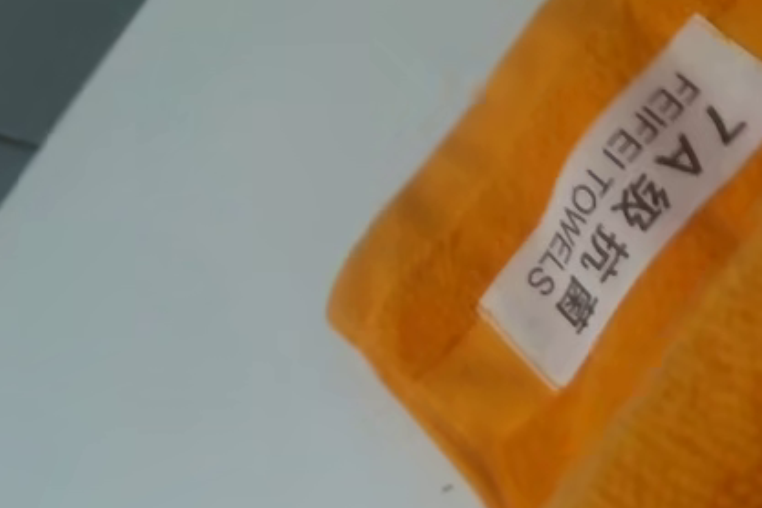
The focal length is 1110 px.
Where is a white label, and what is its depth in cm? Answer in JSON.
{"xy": [552, 302], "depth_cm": 24.5}
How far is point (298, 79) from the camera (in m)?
0.295
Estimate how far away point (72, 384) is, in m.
0.330
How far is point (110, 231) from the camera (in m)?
0.326
